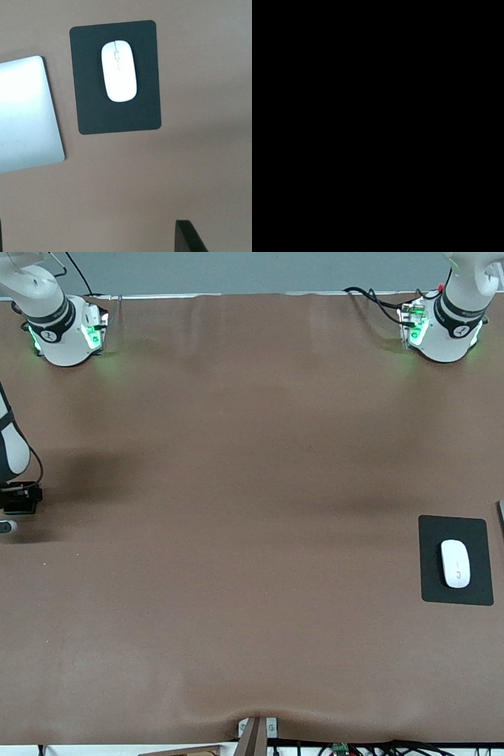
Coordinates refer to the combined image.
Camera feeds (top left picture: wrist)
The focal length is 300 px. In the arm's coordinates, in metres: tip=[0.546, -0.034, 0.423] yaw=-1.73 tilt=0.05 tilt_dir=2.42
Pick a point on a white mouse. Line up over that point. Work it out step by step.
White mouse: pixel (119, 71)
Going straight down, the gripper lands at: (107, 127)
Error right in the picture ≈ 0.024 m
Error up in the picture ≈ 0.107 m
Picture right, in the arm's axes = (cos(yaw), sin(yaw)) = (cos(-1.73), sin(-1.73)) = (-0.159, -0.987)
Picture up, in the arm's axes = (-sin(yaw), cos(yaw)) = (0.987, -0.159)
Move = error right * picture right + error up * picture up = 0.024 * (-0.159, -0.987) + 0.107 * (0.987, -0.159) = (0.102, -0.041) m
Goal = tip + move = (0.546, -0.034) + (0.102, -0.041) = (0.648, -0.075) m
Length of the move = sqrt(0.102^2 + (-0.041)^2) = 0.110 m
Lined up already (within 0.02 m)? 0.110 >= 0.02, so no
